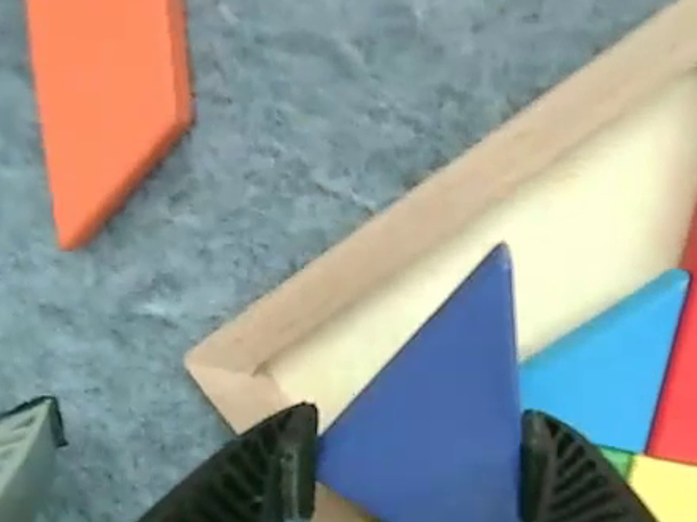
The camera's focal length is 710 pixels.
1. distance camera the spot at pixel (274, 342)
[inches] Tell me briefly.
Approximately 5 inches.
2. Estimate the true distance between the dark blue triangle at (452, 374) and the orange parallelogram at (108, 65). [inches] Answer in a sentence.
It comes to 3 inches.
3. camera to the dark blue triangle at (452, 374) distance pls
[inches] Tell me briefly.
About 4 inches from the camera.
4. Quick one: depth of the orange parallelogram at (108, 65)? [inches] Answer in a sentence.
I'd estimate 5 inches.
